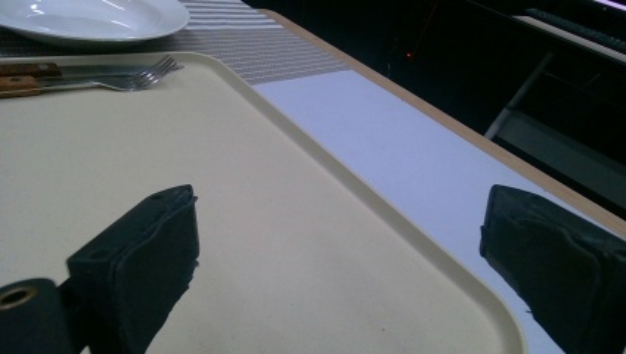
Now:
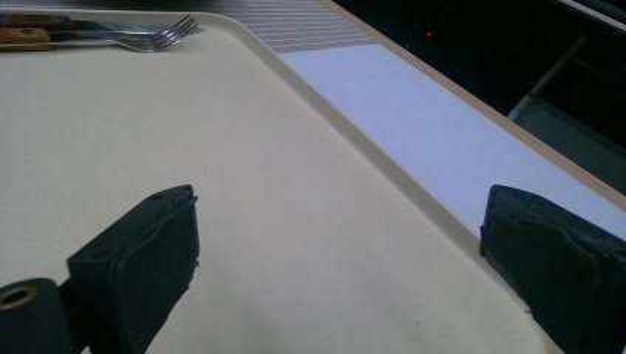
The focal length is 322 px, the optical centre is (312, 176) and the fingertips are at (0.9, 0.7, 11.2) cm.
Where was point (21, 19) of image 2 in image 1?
[10, 69]
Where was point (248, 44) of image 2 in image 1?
[224, 78]
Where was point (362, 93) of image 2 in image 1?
[335, 118]
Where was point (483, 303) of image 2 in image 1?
[447, 308]
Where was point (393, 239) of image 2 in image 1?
[364, 252]
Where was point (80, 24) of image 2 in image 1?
[65, 69]
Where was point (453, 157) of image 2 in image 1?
[423, 175]
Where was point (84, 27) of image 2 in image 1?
[70, 72]
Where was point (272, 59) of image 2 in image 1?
[247, 91]
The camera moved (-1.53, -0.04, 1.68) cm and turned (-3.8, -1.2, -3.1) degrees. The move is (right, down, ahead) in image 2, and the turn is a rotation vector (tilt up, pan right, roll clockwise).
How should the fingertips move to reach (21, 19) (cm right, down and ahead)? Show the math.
Match in image 1: (10, 69)
Lens distortion: small, but the parallax is too slight for a reliable depth
Estimated depth ≈ 22.0 cm
Right of the camera = (x - centre x) · depth / focal length = (21 - 312) · 22.0 / 322 = -19.9 cm
Down from the camera = (y - centre y) · depth / focal length = (19 - 176) · 22.0 / 322 = -10.7 cm
Offset = (right, down, depth) - fingertips = (-19.9, -10.7, 22.0) - (0.9, 0.7, 11.2) = (-20.8, -11.4, 10.8) cm
Would closing now pinch that exact spot? no
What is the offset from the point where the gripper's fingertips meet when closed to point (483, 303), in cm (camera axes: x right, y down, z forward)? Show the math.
Match in image 1: (447, 308)
Lens distortion: small
Without the rotation = (447, 308) rotated by (3.8, 1.2, 3.1) degrees = (445, 292)
Parallax in x = 445 - 483 = -38 px
Pixels from centre = 445 - 312 = 133 px
Depth = (focal length · move right - pixels from centre · move ahead) / parallax = (322 · (-1.53) - 133 · 1.68) / (-38) = (-492.66 - 223.44) / (-38) = -716.1 / (-38) = 18.8 cm
Right of the camera = (x - centre x) · depth / focal length = (483 - 312) · 18.8 / 322 = 10.0 cm
Down from the camera = (y - centre y) · depth / focal length = (303 - 176) · 18.8 / 322 = 7.4 cm
Offset = (right, down, depth) - fingertips = (10.0, 7.4, 18.8) - (0.9, 0.7, 11.2) = (9.1, 6.7, 7.6) cm
Would closing now pinch that exact spot? no
